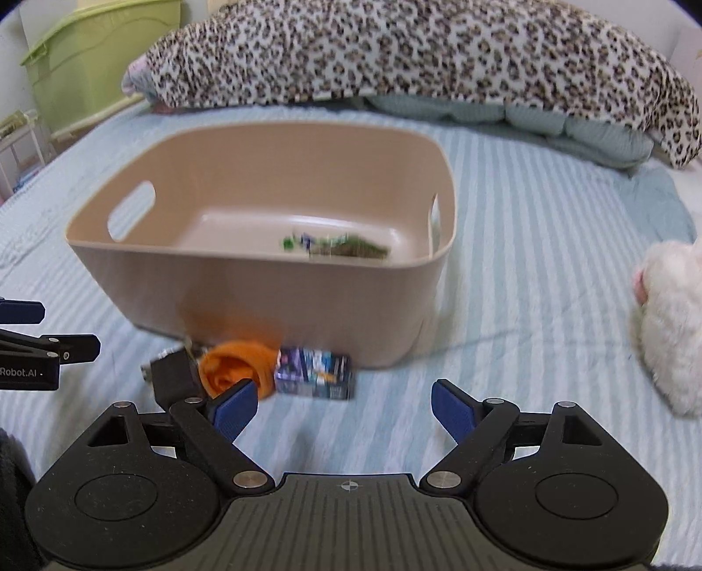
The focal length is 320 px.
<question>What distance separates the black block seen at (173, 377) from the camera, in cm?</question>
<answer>20.3 centimetres.</answer>
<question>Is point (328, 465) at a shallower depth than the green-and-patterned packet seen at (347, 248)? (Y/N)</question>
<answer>Y.</answer>
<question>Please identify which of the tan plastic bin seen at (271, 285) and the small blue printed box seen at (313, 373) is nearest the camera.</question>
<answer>The tan plastic bin.</answer>
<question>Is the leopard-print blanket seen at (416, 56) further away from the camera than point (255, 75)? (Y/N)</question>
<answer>N.</answer>
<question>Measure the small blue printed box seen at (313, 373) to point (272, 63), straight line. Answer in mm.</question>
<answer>696 millimetres.</answer>
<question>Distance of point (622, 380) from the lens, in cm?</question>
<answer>21.6 centimetres.</answer>
